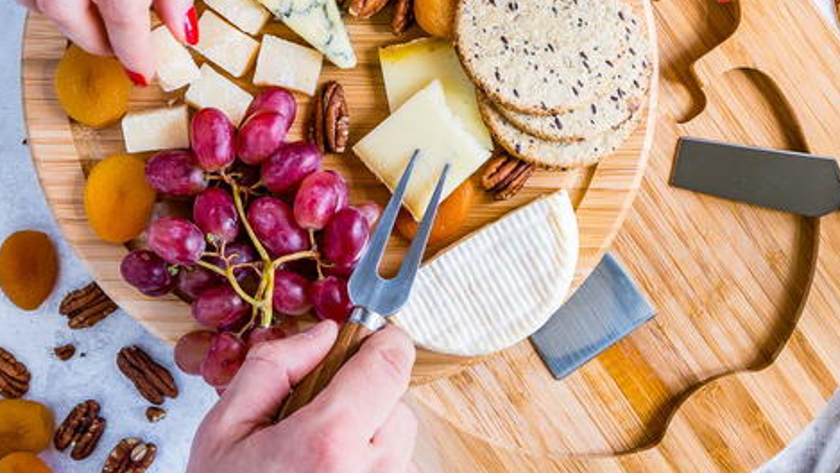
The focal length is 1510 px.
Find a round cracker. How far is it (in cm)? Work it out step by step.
Position in the image: (541, 31)
Opposite edges: (455, 15), (643, 51)
Size in pixels = sqrt((643 - 455)^2 + (51 - 15)^2) = 191 px
Real size: about 7.4 cm
Depth = focal length * real size / size in pixels = 1510 * 7.4 / 191 = 58.5 cm
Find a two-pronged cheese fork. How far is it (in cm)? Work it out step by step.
Position in the image: (371, 291)
Opposite edges: (285, 416), (446, 165)
Size in pixels = sqrt((446 - 285)^2 + (416 - 165)^2) = 298 px
Real size: about 10.1 cm
Depth = focal length * real size / size in pixels = 1510 * 10.1 / 298 = 51.2 cm
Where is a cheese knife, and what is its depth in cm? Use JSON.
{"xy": [835, 190], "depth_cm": 61.2}
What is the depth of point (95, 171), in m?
0.580
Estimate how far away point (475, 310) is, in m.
0.586
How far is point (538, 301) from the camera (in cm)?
58.3
